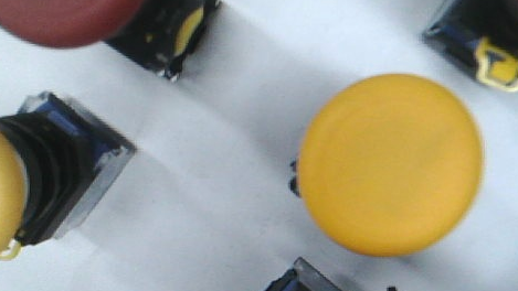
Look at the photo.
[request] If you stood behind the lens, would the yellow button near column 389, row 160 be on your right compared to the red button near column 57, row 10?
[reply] yes
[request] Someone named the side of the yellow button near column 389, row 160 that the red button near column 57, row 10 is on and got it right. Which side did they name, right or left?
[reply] left
